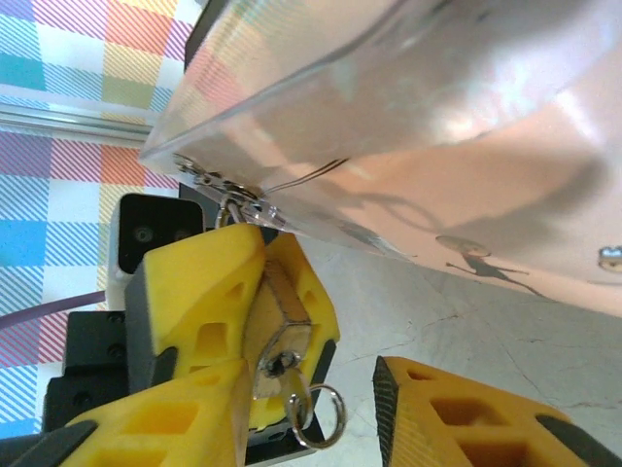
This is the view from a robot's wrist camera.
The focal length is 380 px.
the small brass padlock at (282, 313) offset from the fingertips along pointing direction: 1 centimeter
